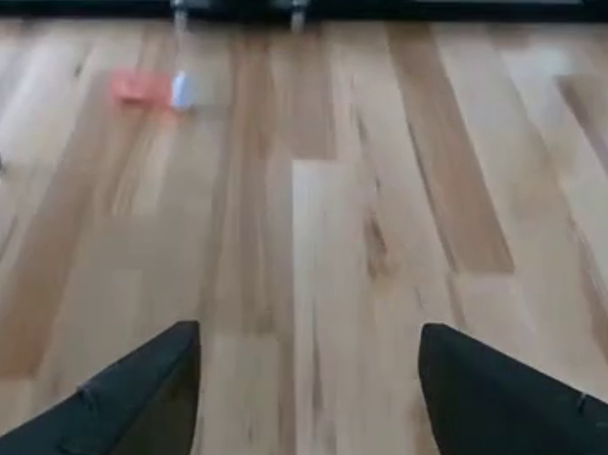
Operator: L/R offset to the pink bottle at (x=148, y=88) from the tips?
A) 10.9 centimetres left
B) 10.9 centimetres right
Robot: A
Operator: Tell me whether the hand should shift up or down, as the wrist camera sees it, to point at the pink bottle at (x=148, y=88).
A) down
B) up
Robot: B
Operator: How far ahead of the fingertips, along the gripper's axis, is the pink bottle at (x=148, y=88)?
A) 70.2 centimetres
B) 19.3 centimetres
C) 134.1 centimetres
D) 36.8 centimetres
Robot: D
